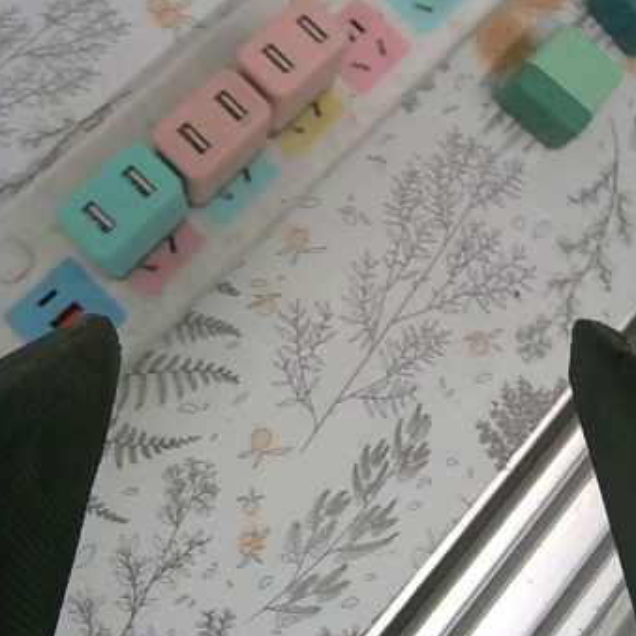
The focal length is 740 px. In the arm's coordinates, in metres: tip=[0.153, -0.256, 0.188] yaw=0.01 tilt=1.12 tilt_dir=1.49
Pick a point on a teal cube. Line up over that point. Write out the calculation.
Teal cube: at (130, 205)
Where the gripper would land: (273, 381)
Offset right in the picture ≈ -0.055 m
Offset up in the picture ≈ 0.054 m
Picture right, in the arm's axes = (cos(yaw), sin(yaw)) = (cos(0.01), sin(0.01)) = (1.000, 0.010)
Picture up, in the arm's axes = (-sin(yaw), cos(yaw)) = (-0.010, 1.000)
Move = offset right · picture right + offset up · picture up = -0.055 · (1.000, 0.010) + 0.054 · (-0.010, 1.000) = (-0.056, 0.053) m
Target = tip + move = (0.153, -0.256) + (-0.056, 0.053) = (0.097, -0.203) m
Length of the move = √((-0.056)² + 0.053²) = 0.077 m
Lined up already (within 0.02 m)? 0.077 ≥ 0.02, so no
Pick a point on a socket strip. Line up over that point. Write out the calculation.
Socket strip: at (0, 265)
Where the gripper would land: (273, 381)
Offset right in the picture ≈ -0.109 m
Offset up in the picture ≈ 0.040 m
Picture right, in the arm's axes = (cos(yaw), sin(yaw)) = (cos(0.01), sin(0.01)) = (1.000, 0.010)
Picture up, in the arm's axes = (-sin(yaw), cos(yaw)) = (-0.010, 1.000)
Move = offset right · picture right + offset up · picture up = -0.109 · (1.000, 0.010) + 0.040 · (-0.010, 1.000) = (-0.109, 0.039) m
Target = tip + move = (0.153, -0.256) + (-0.109, 0.039) = (0.044, -0.217) m
Length of the move = √((-0.109)² + 0.039²) = 0.116 m
Lined up already (within 0.02 m)? 0.116 ≥ 0.02, so no
